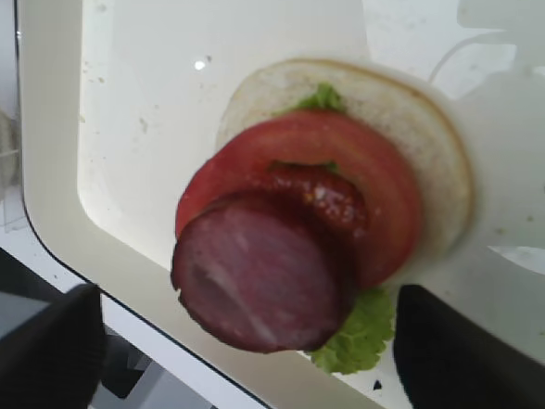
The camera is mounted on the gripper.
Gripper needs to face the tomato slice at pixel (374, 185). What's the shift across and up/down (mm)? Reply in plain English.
Getting the TCP in line with the tomato slice at pixel (374, 185) takes 34 mm to the right and 32 mm up.
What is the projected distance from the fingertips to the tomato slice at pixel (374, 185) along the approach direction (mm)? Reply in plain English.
Depth-wise, along the approach, the tomato slice at pixel (374, 185) lies in front of the fingers by 15 mm.
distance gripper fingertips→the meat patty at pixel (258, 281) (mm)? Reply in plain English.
Distance from the fingertips to the meat patty at pixel (258, 281): 18 mm.
